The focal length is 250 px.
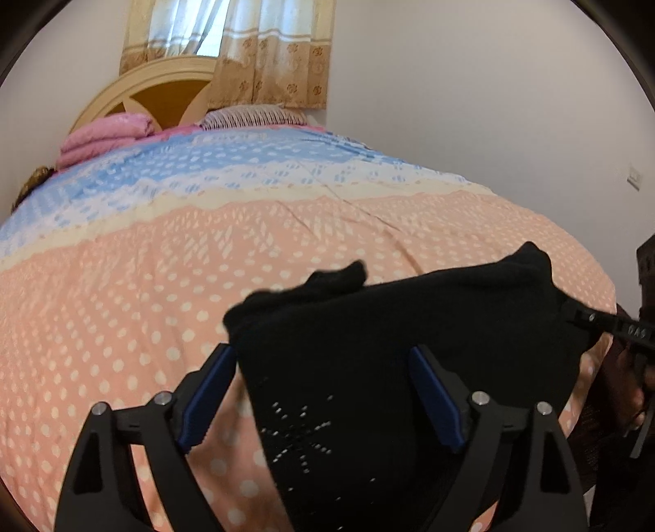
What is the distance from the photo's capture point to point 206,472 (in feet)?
0.292

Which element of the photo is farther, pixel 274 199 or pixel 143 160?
pixel 143 160

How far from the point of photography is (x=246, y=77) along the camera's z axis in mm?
1210

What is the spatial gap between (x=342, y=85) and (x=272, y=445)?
221.5cm

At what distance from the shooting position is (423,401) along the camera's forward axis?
0.089 meters

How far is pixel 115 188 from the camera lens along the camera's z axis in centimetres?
40.3

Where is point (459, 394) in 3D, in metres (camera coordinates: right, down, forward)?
(0.049, 0.040, 0.071)

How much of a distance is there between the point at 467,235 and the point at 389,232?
0.120m

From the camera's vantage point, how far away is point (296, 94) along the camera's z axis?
4.774 ft

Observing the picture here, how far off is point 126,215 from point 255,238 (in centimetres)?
25.3

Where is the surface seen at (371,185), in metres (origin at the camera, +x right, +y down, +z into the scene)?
(0.102, -0.185, 0.462)

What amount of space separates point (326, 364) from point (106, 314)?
0.195 meters

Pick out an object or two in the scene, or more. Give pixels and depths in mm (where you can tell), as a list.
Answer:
- pants (409, 348)
- peach dotted bedspread (123, 295): 180 mm
- bed (205, 254): 234 mm
- headboard (164, 86)

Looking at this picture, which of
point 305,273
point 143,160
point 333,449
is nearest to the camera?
point 333,449

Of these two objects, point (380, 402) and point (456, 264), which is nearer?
point (380, 402)

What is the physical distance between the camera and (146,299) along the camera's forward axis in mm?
177

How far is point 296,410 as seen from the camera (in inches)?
4.04

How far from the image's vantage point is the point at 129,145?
2.761 ft
